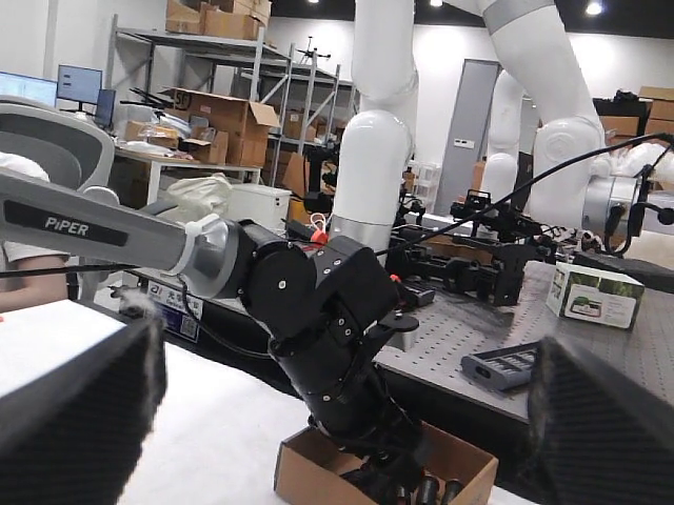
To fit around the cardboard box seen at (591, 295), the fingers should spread 10 centimeters.
